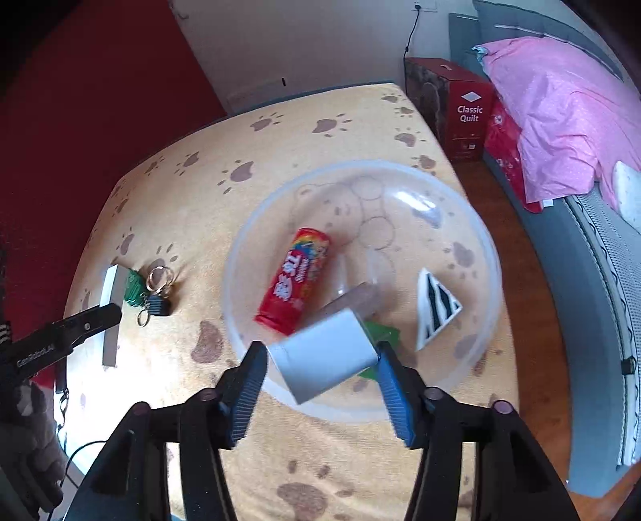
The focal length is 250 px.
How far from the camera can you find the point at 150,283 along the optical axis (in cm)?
27.2

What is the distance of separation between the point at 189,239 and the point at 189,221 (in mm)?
34

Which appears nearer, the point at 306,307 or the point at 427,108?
the point at 306,307

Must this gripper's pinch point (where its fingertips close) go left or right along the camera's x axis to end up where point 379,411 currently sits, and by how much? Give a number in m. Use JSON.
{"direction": "right", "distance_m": 0.034}

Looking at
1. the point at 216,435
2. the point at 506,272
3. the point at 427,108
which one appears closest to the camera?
the point at 216,435

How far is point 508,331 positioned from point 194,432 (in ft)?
0.727

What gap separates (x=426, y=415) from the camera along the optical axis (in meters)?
0.070

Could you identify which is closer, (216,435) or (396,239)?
(216,435)

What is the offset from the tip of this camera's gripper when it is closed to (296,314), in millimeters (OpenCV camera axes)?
(-20, -12, 58)

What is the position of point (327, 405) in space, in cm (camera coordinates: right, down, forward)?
(0.4, 8.0, 14.7)

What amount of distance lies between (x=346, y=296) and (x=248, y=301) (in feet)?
0.289

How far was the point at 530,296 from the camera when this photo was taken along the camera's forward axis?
75.9 centimetres

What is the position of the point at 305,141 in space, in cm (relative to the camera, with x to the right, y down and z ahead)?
(-2.4, -20.2, 31.3)

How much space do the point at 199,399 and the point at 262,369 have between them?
39mm

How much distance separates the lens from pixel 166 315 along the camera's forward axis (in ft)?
0.790

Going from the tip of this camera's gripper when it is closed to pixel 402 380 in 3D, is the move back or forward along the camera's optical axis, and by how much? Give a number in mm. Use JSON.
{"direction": "back", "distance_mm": 42}

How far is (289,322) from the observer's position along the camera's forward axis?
185mm

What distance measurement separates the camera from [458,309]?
15.3 cm

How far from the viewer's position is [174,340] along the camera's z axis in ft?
0.752

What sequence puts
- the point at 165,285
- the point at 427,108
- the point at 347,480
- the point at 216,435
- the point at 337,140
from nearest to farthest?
the point at 216,435, the point at 347,480, the point at 165,285, the point at 337,140, the point at 427,108

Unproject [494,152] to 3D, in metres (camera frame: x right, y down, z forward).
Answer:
(0.903, -0.680, 0.921)

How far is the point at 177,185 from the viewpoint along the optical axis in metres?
0.352

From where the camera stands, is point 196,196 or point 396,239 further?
point 196,196

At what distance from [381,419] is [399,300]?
97 millimetres

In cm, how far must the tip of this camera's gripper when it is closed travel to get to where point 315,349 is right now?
1.9

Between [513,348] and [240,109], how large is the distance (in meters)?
1.851

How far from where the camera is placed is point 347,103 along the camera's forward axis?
34.4cm
